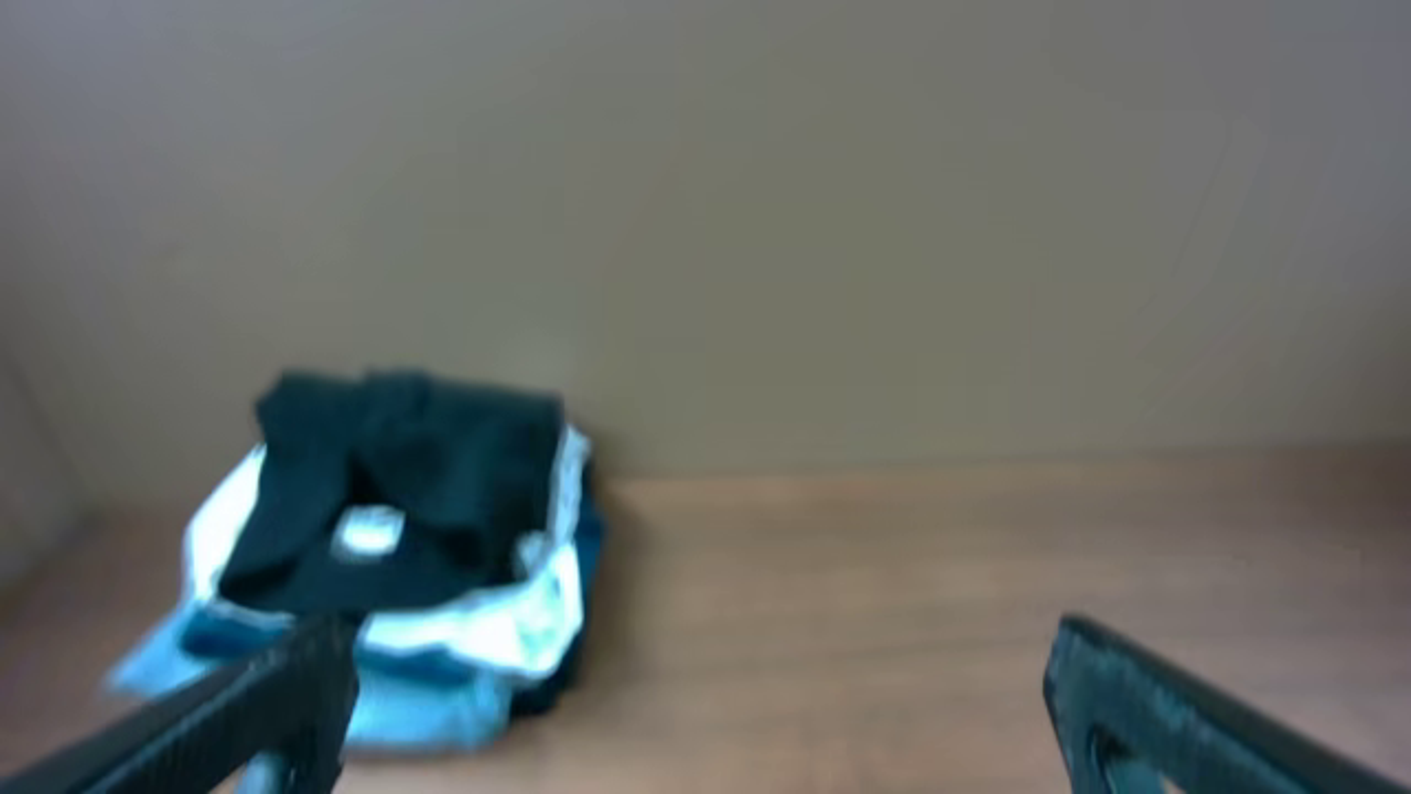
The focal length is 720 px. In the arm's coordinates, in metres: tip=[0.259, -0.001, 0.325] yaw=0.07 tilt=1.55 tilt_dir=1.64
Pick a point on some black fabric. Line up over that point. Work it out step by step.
Black fabric: at (433, 448)
Going straight down, the gripper lands: below the image
Offset right in the image ~ -0.172 m
Offset up in the image ~ 0.318 m
Image right, in the arm's axes = (cos(yaw), sin(yaw)) = (cos(0.07), sin(0.07)) = (0.998, 0.070)
Image up, in the arm's axes = (-sin(yaw), cos(yaw)) = (-0.070, 0.998)
Move = offset right * image right + offset up * image up = -0.172 * (0.998, 0.070) + 0.318 * (-0.070, 0.998) = (-0.194, 0.305) m
Target = tip + move = (0.259, -0.001) + (-0.194, 0.305) = (0.065, 0.304) m
Length of the move = sqrt((-0.194)**2 + 0.305**2) = 0.361 m
Already lined up (within 0.02 m)? 0.361 >= 0.02, so no
